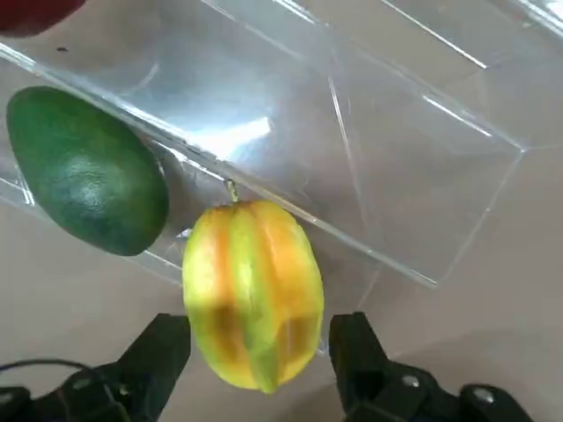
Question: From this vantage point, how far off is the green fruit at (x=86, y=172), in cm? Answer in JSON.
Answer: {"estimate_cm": 15.0}

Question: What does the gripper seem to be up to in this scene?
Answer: It seems to be picking up or placing a piece of fruit near a clear plastic container.

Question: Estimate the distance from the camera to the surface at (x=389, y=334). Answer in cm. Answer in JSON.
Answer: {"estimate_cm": 26.6}

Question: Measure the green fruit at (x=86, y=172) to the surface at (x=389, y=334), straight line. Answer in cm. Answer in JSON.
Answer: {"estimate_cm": 23.5}

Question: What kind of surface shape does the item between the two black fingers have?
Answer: Raised vertical ridges

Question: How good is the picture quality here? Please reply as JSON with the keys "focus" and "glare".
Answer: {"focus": "slightly soft", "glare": "bright reflections on the clear plastic"}

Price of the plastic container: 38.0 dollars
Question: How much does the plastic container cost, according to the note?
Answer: The plastic container costs 38.0 dollars.

